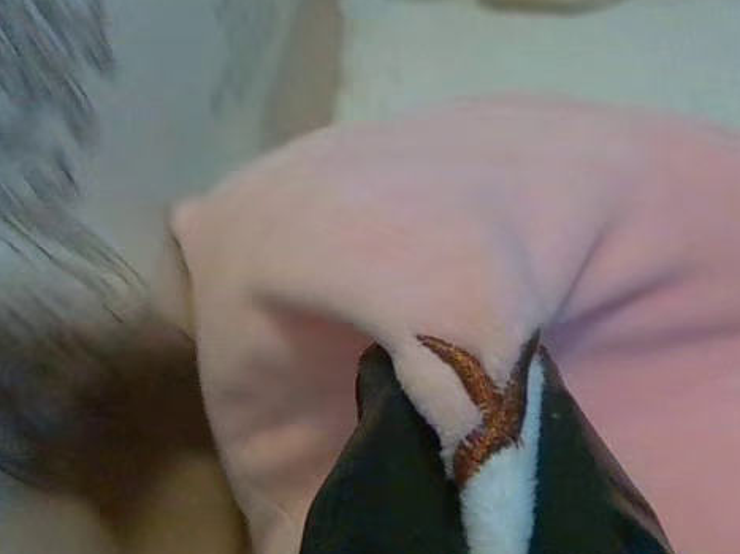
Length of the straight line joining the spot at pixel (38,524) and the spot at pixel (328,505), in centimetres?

14.6 cm

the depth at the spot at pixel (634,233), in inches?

5.0 in

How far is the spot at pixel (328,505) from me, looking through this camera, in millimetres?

64 mm

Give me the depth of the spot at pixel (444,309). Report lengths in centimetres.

7.5 cm

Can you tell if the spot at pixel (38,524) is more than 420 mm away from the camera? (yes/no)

No

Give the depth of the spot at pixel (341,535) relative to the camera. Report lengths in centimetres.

6.1 cm

